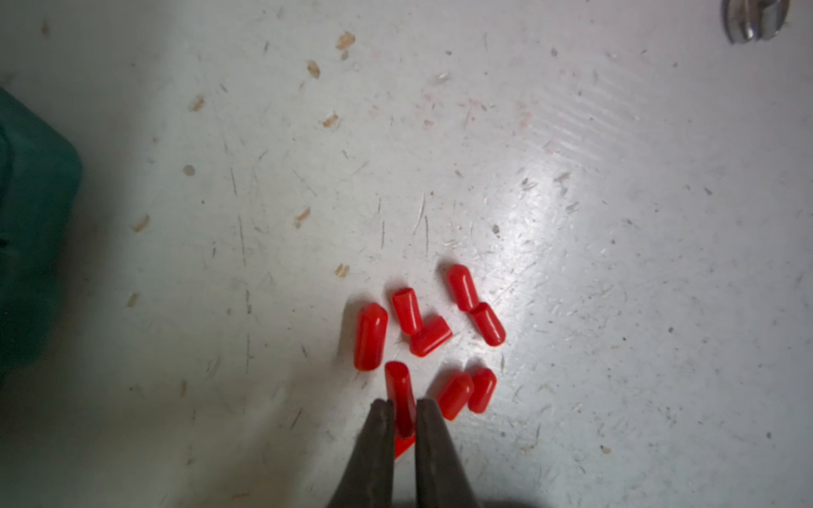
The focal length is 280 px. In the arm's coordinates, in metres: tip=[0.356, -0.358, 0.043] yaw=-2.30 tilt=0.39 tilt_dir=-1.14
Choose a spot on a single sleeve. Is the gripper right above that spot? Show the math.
Single sleeve: at (399, 386)
Going straight down, the gripper lands at: (397, 384)
Error right in the image ≈ 0.001 m
Error up in the image ≈ -0.001 m
Image right, in the arm's axes = (cos(yaw), sin(yaw)) = (cos(-2.30), sin(-2.30)) = (-0.666, -0.746)
Image up, in the arm's axes = (-sin(yaw), cos(yaw)) = (0.746, -0.666)
Move = error right · image right + error up · image up = 0.001 · (-0.666, -0.746) + (-0.001) · (0.746, -0.666) = (-0.001, 0.000) m
Target = tip + move = (0.356, -0.358) + (-0.001, 0.000) = (0.355, -0.358) m
Distance to move = √((-0.001)² + 0.000²) = 0.001 m
Lined up (within 0.02 m)? 0.001 < 0.02, so yes
